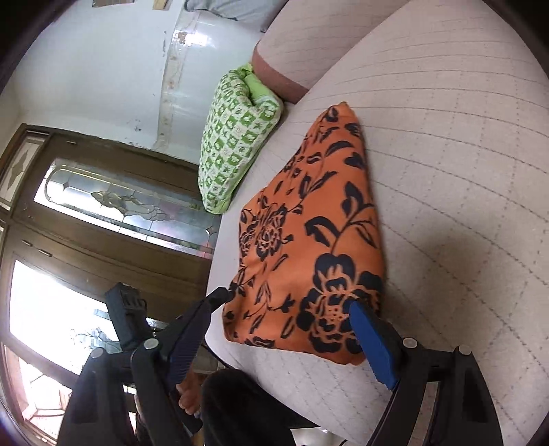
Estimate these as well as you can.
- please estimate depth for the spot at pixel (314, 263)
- 16.1cm
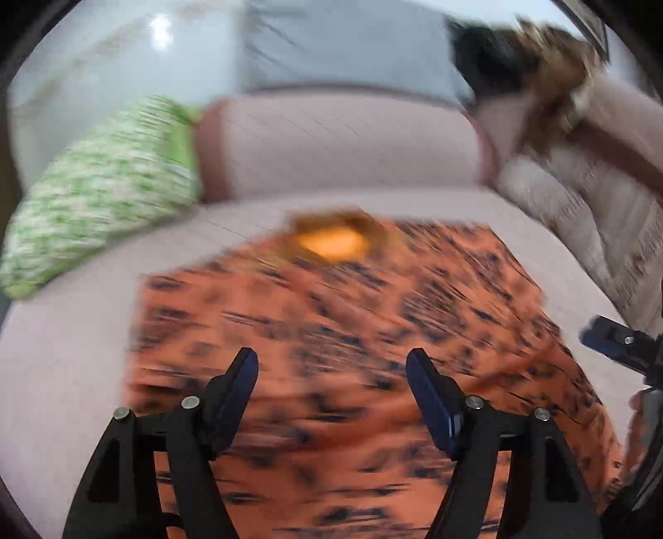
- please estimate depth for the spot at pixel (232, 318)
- 26.0cm
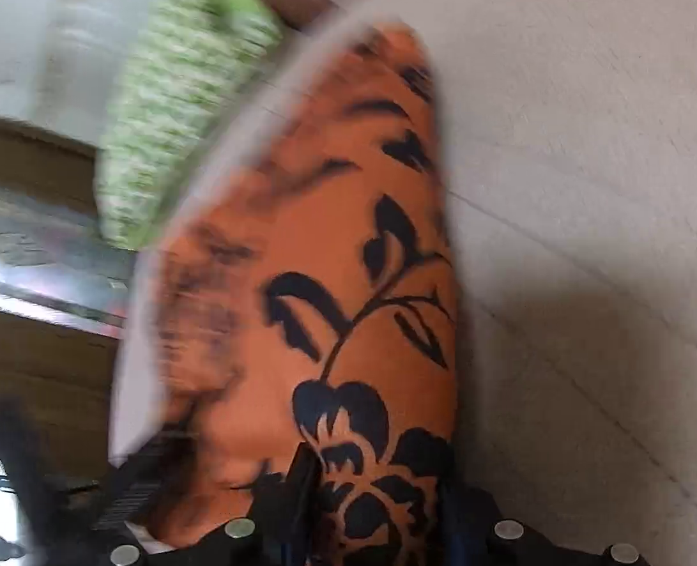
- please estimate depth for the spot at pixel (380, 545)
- 8.1cm
